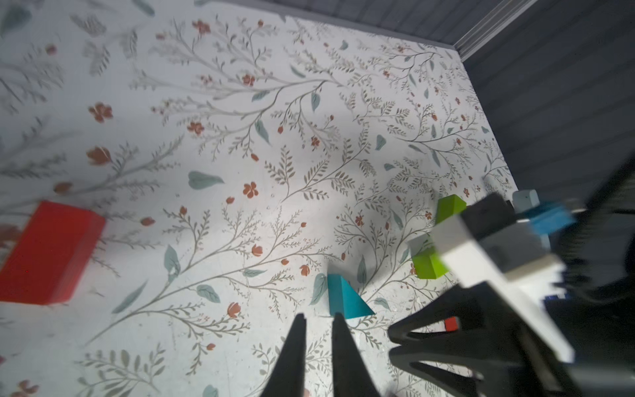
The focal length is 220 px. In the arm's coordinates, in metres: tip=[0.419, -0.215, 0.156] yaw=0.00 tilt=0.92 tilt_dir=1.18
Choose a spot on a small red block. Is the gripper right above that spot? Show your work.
Small red block: pixel (58, 232)
Spot straight below the gripper: (252, 303)
Offset right in the image ≈ -0.137 m
Offset up in the image ≈ 0.045 m
Image right, in the arm's axes = (cos(yaw), sin(yaw)) = (cos(0.00), sin(0.00)) = (1.000, 0.000)
Image up, in the arm's axes = (-sin(yaw), cos(yaw)) = (0.000, 1.000)
Move = offset right · image right + offset up · image up = -0.137 · (1.000, 0.000) + 0.045 · (0.000, 1.000) = (-0.137, 0.045) m
Goal = tip + move = (0.419, -0.215) + (-0.137, 0.045) = (0.282, -0.170) m
Distance to move = √((-0.137)² + 0.045²) = 0.144 m
Lined up (within 0.02 m)? 0.144 ≥ 0.02, so no
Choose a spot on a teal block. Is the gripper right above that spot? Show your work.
Teal block: pixel (347, 303)
Spot straight below the gripper: (252, 303)
Offset right in the image ≈ 0.088 m
Offset up in the image ≈ -0.001 m
Image right, in the arm's axes = (cos(yaw), sin(yaw)) = (cos(0.00), sin(0.00)) = (1.000, 0.000)
Image up, in the arm's axes = (-sin(yaw), cos(yaw)) = (0.000, 1.000)
Move = offset right · image right + offset up · image up = 0.088 · (1.000, 0.000) + (-0.001) · (0.000, 1.000) = (0.088, -0.001) m
Goal = tip + move = (0.419, -0.215) + (0.088, -0.001) = (0.507, -0.216) m
Distance to move = √(0.088² + (-0.001)²) = 0.088 m
Lined up (within 0.02 m)? 0.088 ≥ 0.02, so no
